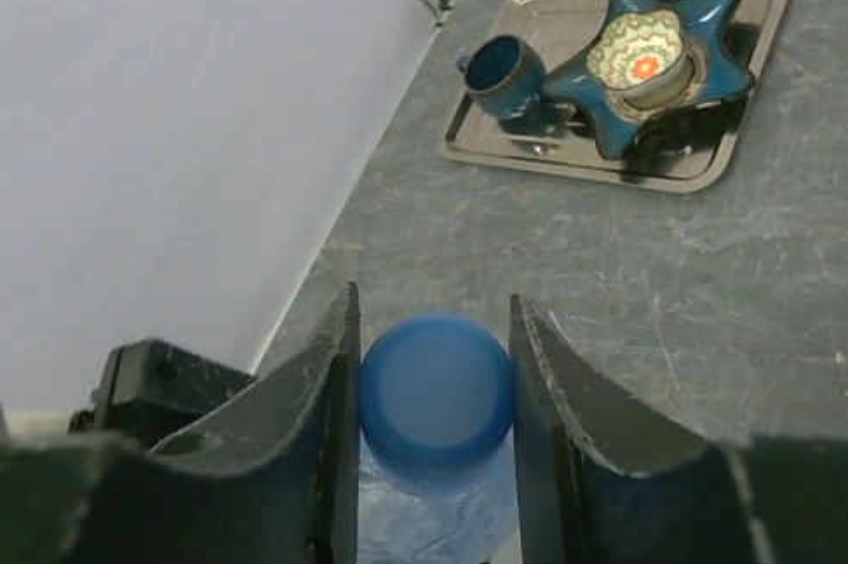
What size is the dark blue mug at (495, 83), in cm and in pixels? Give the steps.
True size ≈ 8.6 cm
Opposite edges: (471, 100), (538, 56)
Size in pixels = √((538 − 471)² + (100 − 56)²) = 80 px
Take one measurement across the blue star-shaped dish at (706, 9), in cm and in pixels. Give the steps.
True size ≈ 18.0 cm
Opposite edges: (559, 100), (732, 13)
Size in pixels = √((732 − 559)² + (100 − 13)²) = 194 px
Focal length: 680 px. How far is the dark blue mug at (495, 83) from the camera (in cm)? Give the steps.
Distance = focal length × true size / size in pixels = 680 × 8.6 / 80 = 73.1 cm
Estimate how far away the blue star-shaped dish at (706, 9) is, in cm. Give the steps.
Distance = focal length × true size / size in pixels = 680 × 18.0 / 194 = 63.1 cm
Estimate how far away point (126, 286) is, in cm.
76.8
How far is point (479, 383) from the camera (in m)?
0.095
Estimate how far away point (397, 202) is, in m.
0.823
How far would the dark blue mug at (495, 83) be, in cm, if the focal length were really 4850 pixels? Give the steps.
Distance = focal length × true size / size in pixels = 4850 × 8.6 / 80 = 521.4 cm
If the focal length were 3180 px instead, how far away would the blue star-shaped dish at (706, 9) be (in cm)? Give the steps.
Distance = focal length × true size / size in pixels = 3180 × 18.0 / 194 = 295.1 cm
